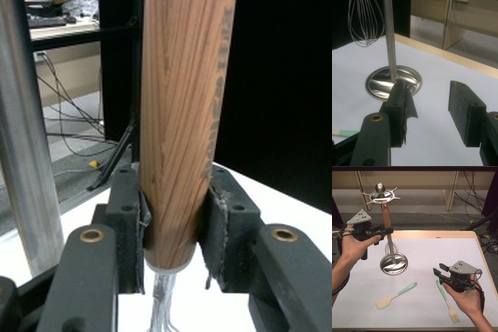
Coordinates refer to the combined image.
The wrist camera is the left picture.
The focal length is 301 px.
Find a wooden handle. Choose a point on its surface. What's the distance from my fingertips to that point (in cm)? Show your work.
Where the fingertips would meet: pixel (170, 186), depth ≈ 11.4 cm
Wooden handle: pixel (180, 125), depth ≈ 7.6 cm
Forward = object depth - fingertip depth = 7.6 - 11.4 = -3.8 cm
Right of the fingertips ≈ -0.1 cm
Down from the fingertips ≈ -1.8 cm
Straight-line distance = √(forward² + right² + down²) = √((-3.8)² + (-0.1)² + (-1.8)²) = 4.2 cm
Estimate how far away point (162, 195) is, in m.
0.086
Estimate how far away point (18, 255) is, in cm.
48.0
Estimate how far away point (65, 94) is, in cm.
185.7
